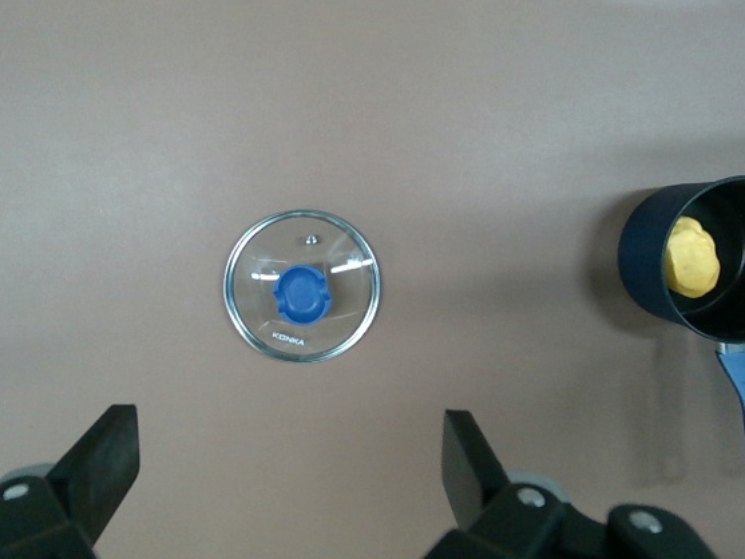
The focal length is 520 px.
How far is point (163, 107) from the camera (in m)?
0.564
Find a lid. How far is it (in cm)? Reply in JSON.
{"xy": [302, 285], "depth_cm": 52.8}
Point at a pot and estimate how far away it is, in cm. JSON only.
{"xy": [654, 268], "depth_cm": 52.6}
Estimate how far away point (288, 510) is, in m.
0.601
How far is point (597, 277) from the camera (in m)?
0.597
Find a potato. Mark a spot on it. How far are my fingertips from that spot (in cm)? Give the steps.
Where the fingertips would meet: at (291, 439), depth ≈ 16.4 cm
Potato: at (693, 256), depth ≈ 54.6 cm
Ahead = object depth − fingertip depth = 54.6 − 16.4 = 38.2 cm
Right of the fingertips ≈ 40.3 cm
Down from the fingertips ≈ -4.9 cm
Straight-line distance = √(ahead² + right² + down²) = √(38.2² + 40.3² + (-4.9)²) = 55.7 cm
